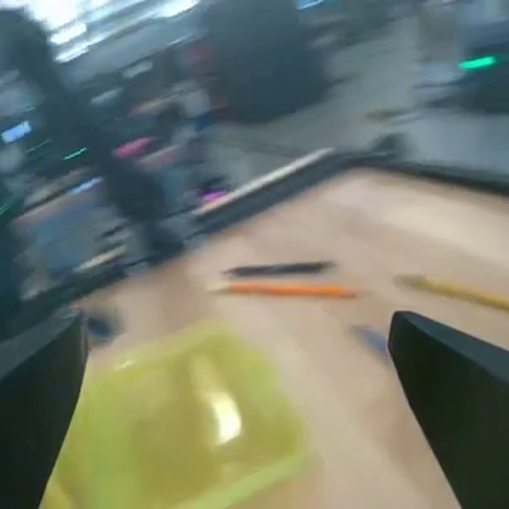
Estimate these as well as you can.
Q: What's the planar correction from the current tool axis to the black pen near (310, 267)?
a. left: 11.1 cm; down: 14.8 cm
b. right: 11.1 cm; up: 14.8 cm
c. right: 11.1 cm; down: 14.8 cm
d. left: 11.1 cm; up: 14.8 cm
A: c.
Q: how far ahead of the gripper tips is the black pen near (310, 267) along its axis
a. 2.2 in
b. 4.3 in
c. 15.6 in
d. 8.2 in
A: c.
